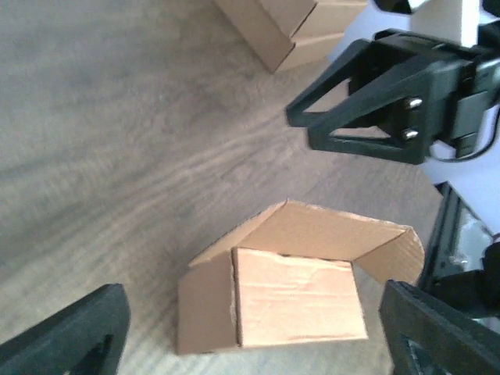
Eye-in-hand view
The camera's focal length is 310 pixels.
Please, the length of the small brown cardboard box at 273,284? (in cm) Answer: 19.2
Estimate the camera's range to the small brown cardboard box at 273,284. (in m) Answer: 0.200
